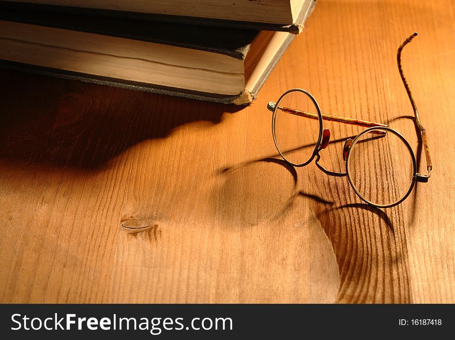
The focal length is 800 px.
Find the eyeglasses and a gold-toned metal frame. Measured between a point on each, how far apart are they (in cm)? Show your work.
Eyeglasses: pixel (360, 153), depth ≈ 44.4 cm
Gold-toned metal frame: pixel (350, 142), depth ≈ 43.7 cm
Gap in the image plane ≈ 0.9 cm
Depth gap = 44.4 − 43.7 = 0.7 cm
Straight-line distance = √(gap in the image plane² + depth gap²) = √(0.9² + 0.7²) = 1.1 cm
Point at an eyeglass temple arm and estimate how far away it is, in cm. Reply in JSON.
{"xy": [414, 104], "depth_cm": 46.8}
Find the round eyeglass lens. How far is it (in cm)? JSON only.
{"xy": [380, 166], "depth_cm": 43.8}
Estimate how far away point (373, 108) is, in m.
0.472
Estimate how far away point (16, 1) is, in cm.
48.8
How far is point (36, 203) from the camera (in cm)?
43.3
